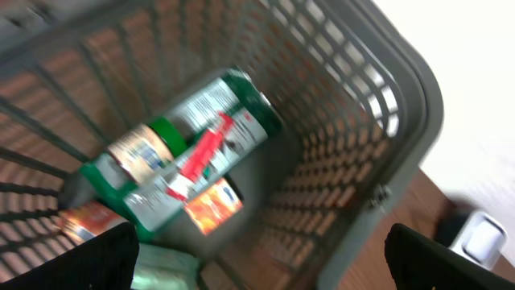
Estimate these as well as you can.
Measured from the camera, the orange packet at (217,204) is 39 centimeters away.
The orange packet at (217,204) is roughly 7 centimeters across.
